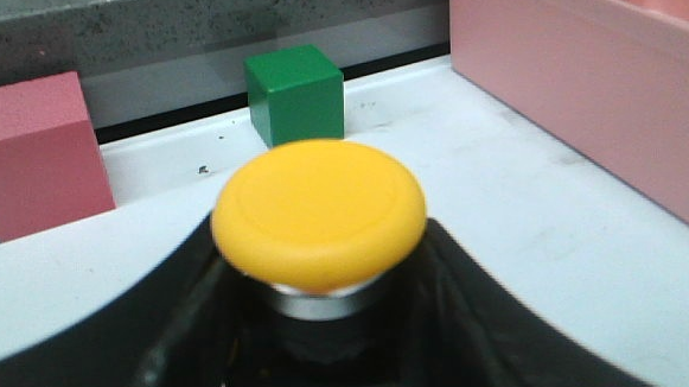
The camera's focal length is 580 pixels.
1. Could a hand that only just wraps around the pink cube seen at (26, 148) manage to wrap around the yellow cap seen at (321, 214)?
Yes
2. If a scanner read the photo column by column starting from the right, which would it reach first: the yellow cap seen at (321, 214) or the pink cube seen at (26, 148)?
The yellow cap
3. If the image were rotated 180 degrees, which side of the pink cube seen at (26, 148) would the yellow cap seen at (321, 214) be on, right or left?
Left
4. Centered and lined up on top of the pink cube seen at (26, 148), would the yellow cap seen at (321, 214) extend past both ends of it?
No
